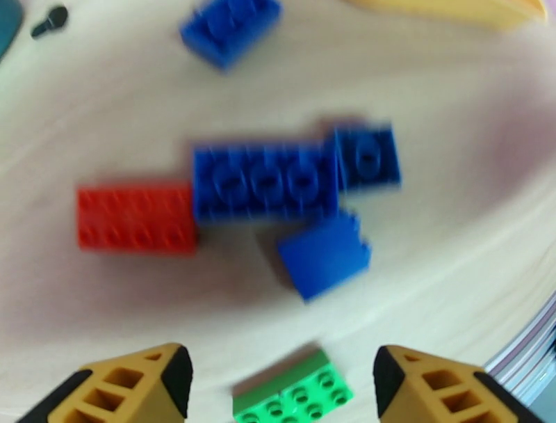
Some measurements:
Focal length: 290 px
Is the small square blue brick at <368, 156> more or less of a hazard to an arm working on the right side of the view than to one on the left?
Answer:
more
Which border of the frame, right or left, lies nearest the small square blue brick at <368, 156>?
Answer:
right
